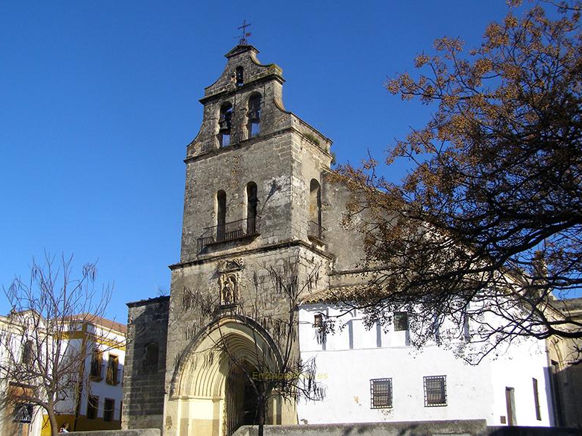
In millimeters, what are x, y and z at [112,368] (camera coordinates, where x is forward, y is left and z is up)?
(37469, 9784, -8251)

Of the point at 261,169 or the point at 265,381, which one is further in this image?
the point at 261,169

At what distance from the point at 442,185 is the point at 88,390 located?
939 inches

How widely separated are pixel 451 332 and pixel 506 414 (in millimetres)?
2664

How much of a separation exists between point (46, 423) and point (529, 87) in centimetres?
2844

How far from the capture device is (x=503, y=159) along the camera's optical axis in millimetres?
9570

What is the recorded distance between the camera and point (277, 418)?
21219 mm

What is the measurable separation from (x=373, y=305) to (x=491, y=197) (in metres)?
3.29

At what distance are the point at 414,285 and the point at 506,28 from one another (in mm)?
4366

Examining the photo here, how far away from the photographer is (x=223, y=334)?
2373cm

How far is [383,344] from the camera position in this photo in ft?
66.3

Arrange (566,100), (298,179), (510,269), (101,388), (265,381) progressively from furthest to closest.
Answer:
(101,388) → (298,179) → (265,381) → (510,269) → (566,100)

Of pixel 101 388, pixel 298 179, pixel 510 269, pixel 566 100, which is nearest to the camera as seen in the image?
pixel 566 100

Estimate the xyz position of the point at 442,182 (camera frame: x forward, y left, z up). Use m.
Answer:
(10.47, -2.31, 0.55)

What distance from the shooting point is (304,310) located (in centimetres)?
2197

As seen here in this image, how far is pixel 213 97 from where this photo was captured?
2753 cm

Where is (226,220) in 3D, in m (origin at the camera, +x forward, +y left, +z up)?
(25.34, 2.39, -0.08)

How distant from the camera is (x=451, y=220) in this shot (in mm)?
10586

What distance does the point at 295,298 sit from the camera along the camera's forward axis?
22281 millimetres

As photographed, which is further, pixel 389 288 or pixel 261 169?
pixel 261 169

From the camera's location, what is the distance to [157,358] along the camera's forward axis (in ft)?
86.6

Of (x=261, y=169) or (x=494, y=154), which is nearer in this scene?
(x=494, y=154)

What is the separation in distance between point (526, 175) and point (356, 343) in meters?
11.9
